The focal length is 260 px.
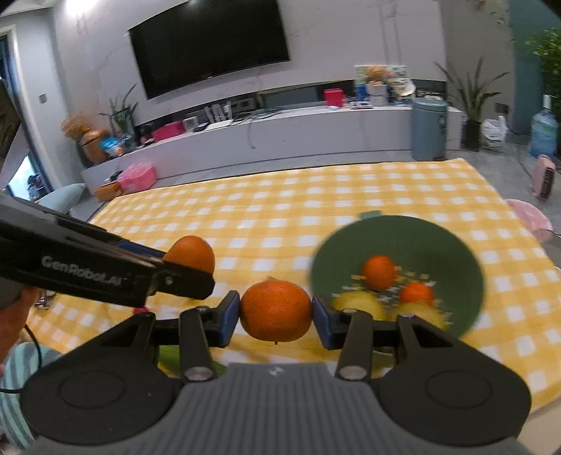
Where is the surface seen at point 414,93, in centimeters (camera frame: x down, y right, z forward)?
(-104.6, 100.9, 153.1)

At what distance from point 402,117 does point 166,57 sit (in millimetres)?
1802

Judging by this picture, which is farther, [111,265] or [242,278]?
[242,278]

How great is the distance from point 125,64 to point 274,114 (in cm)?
143.3

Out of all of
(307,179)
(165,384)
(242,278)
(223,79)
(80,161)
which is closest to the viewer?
(165,384)

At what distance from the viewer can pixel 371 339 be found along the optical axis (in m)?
0.076

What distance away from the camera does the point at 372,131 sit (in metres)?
1.603

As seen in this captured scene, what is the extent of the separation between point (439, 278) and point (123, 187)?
2.278 meters

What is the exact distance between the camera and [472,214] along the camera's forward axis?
1.310ft

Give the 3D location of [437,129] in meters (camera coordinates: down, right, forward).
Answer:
(-0.642, 0.965, 1.284)

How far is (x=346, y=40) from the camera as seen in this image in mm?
1426

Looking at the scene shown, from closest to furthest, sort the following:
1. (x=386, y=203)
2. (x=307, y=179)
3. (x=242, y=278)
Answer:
(x=242, y=278)
(x=386, y=203)
(x=307, y=179)

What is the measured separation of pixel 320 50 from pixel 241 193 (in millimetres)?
1548

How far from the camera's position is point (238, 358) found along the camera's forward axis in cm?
28.7

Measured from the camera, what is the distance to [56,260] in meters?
0.065

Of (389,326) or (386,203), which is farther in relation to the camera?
(386,203)

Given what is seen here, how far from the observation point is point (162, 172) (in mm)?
2033

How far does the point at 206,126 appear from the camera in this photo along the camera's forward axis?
1.862m

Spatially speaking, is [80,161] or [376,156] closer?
[376,156]

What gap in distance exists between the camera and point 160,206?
2.177 ft

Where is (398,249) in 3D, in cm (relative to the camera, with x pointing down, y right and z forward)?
(1.8, 16.2, 32.5)

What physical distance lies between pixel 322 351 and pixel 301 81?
74.54 inches

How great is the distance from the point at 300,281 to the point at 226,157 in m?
1.687
